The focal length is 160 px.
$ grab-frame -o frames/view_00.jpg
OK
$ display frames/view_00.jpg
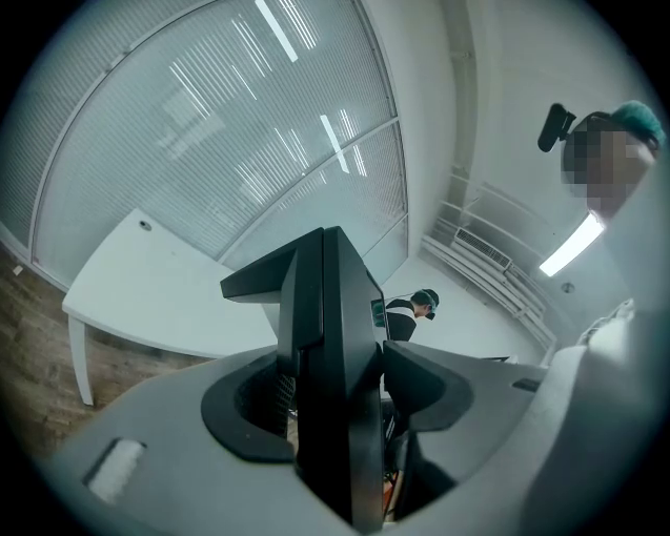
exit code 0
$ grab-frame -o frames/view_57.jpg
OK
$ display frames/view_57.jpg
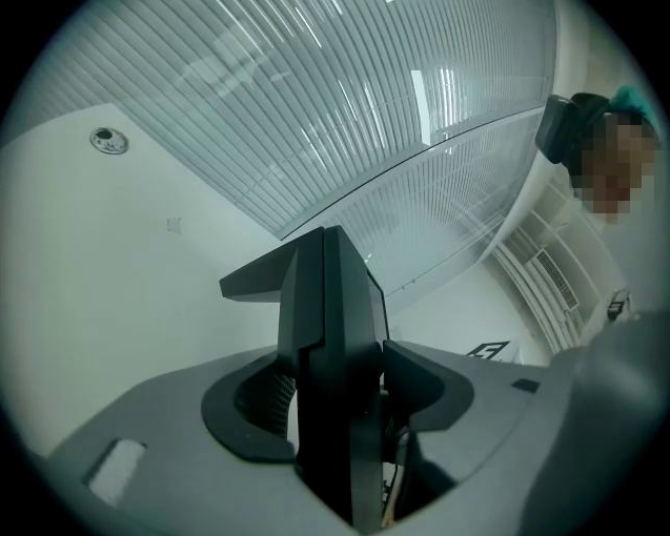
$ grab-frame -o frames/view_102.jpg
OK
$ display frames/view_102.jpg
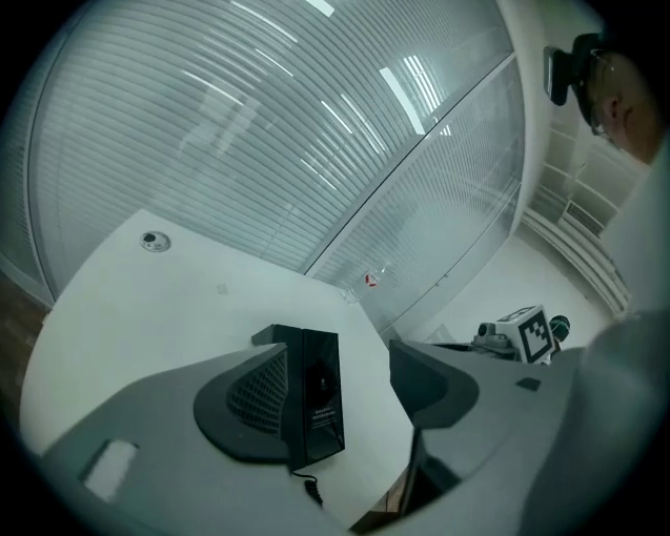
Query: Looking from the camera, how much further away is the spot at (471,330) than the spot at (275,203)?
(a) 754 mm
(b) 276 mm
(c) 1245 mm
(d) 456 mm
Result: c
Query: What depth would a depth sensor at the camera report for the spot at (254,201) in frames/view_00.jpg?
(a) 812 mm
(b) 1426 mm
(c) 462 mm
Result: a
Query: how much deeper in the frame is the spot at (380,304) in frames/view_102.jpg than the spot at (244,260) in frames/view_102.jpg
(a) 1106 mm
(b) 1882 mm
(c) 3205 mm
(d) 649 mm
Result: d
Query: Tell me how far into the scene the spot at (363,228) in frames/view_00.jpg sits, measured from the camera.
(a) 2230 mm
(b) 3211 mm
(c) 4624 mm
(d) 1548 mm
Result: d
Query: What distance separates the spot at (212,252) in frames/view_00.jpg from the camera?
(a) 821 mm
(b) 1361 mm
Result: a
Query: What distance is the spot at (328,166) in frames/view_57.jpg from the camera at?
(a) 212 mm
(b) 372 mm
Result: b
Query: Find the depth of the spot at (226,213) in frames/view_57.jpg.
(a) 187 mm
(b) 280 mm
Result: b
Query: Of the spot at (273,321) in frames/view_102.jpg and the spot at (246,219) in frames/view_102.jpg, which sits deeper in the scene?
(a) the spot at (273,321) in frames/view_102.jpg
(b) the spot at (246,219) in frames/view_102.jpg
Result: b
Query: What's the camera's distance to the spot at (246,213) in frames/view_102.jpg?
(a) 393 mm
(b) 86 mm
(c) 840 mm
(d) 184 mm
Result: a
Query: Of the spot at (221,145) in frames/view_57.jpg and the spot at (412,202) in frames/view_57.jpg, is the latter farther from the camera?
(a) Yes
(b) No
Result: a
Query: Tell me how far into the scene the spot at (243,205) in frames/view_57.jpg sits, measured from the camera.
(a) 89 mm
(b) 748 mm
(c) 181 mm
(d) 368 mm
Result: d
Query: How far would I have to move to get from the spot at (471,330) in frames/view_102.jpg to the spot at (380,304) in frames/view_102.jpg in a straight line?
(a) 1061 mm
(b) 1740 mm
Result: b
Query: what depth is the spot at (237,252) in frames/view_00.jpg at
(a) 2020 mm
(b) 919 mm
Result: b
